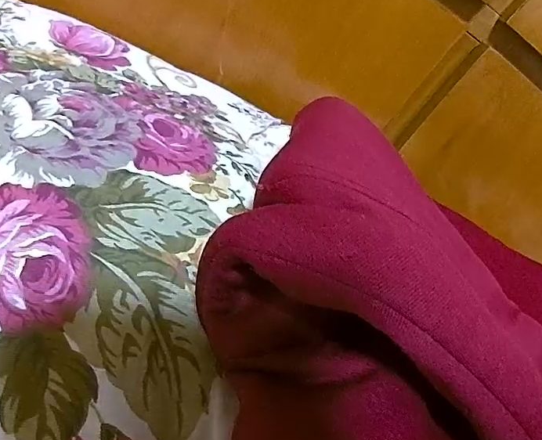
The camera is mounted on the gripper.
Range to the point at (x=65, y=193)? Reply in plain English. Roughly 16.2 centimeters.
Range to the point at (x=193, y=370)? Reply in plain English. Roughly 13.1 centimeters.
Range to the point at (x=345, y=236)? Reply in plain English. Roughly 11.5 centimeters.
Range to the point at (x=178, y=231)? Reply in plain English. Roughly 17.0 centimeters.
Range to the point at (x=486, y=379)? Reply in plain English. Roughly 10.9 centimeters.
